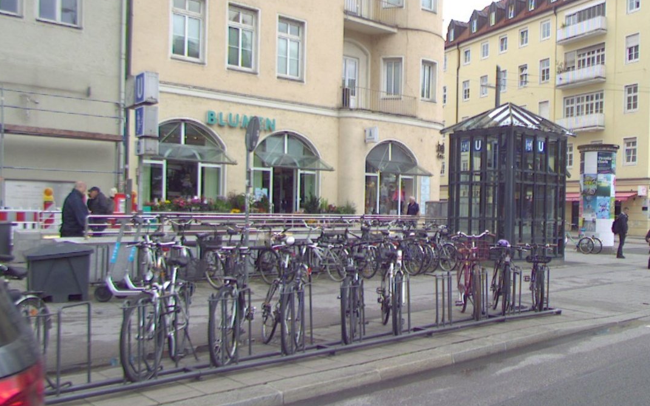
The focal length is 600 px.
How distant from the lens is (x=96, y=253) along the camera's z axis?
11178 mm

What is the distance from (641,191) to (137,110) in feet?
116

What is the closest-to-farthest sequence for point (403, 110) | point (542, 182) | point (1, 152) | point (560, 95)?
1. point (542, 182)
2. point (1, 152)
3. point (403, 110)
4. point (560, 95)

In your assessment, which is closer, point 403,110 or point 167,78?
point 167,78

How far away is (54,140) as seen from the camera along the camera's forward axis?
732 inches

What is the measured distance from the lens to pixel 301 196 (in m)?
23.7

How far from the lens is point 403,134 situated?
25454 millimetres

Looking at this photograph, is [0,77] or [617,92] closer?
[0,77]

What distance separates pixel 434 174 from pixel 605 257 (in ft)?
30.9

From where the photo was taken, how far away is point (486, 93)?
56.0m

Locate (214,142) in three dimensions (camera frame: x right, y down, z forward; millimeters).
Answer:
(-3821, -2049, 21910)

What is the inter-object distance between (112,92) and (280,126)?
592 centimetres

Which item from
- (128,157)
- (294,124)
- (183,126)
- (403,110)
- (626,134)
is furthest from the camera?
(626,134)

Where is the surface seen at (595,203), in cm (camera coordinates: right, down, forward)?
(1041, 2, 2224)

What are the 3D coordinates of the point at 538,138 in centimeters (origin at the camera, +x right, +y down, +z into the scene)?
(552, -160, 1506)

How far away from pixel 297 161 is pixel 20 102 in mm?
9301

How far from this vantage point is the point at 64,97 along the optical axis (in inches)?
740

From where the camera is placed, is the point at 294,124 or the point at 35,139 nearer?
the point at 35,139

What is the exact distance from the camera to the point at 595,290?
1114cm

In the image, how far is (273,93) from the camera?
74.3ft

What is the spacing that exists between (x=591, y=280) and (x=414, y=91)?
593 inches

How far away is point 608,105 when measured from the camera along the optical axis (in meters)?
42.6

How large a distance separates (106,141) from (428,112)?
13.3 m
